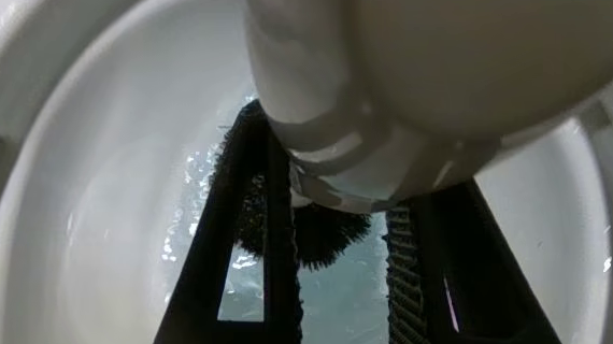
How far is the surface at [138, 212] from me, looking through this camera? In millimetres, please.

About 383mm from the camera.

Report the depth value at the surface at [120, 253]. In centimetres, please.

It's roughly 38.0cm from the lens.

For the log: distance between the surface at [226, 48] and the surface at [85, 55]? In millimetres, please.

76mm or so.

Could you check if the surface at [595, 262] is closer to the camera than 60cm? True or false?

True.

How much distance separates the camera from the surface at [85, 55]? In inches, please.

Depth: 12.5in.

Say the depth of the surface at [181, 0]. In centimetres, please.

I'd say 32.5cm.

